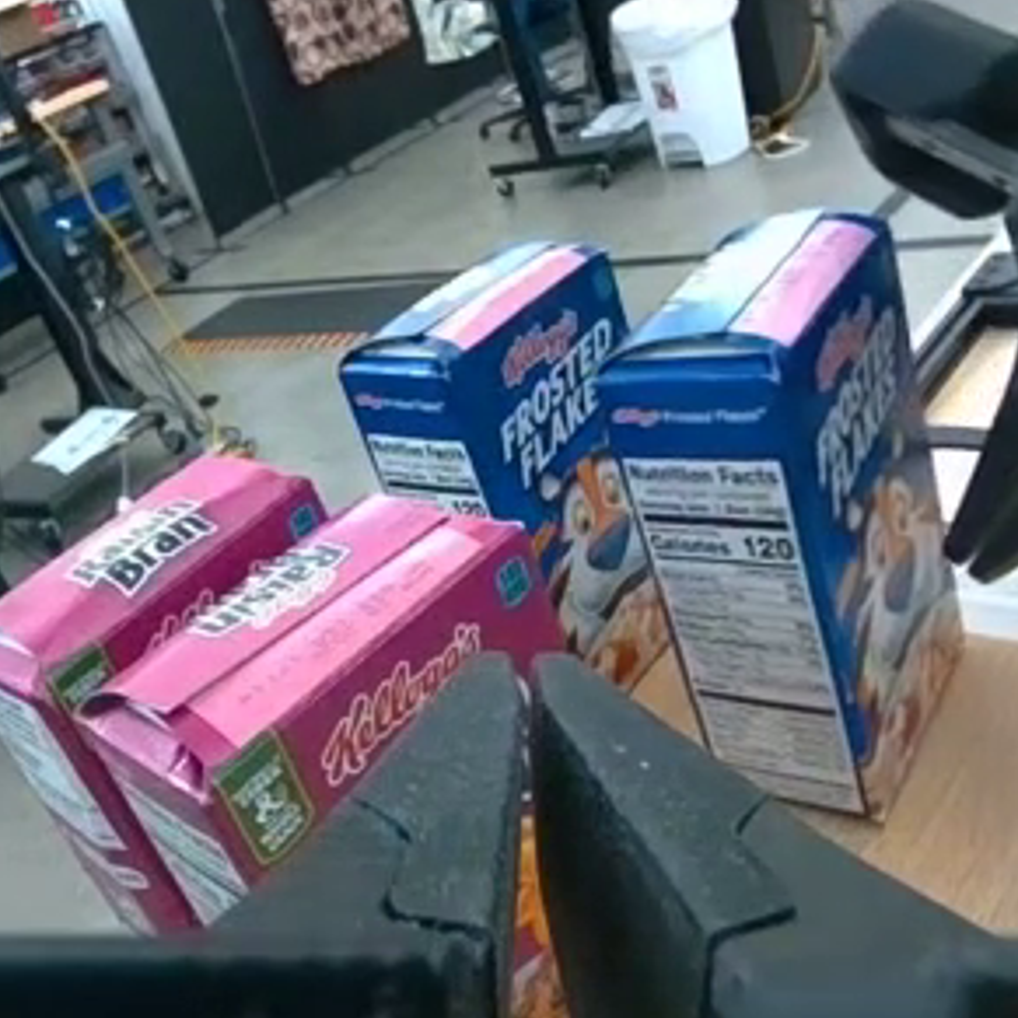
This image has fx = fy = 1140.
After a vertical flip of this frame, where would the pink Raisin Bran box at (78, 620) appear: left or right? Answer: Left.
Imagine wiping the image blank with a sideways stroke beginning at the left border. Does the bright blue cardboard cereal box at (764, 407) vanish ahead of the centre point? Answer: No.
